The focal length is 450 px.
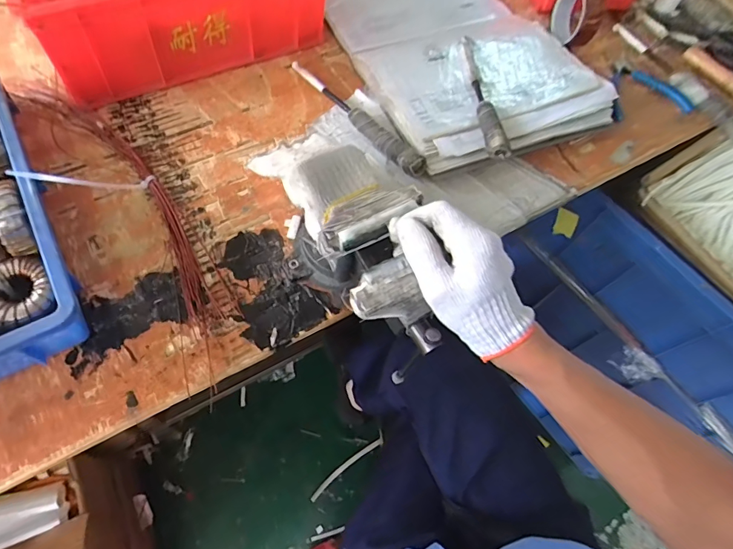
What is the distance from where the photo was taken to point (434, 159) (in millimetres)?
593

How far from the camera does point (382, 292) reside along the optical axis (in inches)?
14.84

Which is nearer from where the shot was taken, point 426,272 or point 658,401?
point 426,272

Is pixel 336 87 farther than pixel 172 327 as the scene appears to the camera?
Yes

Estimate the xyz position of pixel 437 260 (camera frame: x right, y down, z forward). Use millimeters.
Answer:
(57, -11, 373)

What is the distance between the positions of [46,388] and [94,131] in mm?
338

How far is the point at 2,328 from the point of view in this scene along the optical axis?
404 millimetres

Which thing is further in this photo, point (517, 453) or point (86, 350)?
point (517, 453)

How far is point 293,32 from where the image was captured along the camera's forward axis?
0.657 meters

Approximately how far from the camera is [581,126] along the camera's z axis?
0.667m

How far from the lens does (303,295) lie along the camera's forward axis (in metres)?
0.501

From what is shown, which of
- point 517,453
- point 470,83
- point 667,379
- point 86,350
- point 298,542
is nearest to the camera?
point 86,350

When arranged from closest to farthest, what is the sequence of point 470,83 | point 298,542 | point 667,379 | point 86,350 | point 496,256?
1. point 496,256
2. point 86,350
3. point 470,83
4. point 667,379
5. point 298,542

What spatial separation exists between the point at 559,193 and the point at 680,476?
0.371 meters

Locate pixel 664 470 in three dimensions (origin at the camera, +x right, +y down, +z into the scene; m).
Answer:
(0.218, 0.145, 0.348)

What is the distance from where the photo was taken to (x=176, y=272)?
484 millimetres

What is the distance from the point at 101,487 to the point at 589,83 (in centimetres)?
107.9

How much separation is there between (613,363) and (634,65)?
1.660 feet

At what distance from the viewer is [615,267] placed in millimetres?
762

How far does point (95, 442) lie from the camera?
0.403 meters

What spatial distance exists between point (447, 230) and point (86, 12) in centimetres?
48.1

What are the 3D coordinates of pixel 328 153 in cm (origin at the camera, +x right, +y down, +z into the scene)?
(-3.9, -12.4, 45.2)

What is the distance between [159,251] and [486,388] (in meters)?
0.415
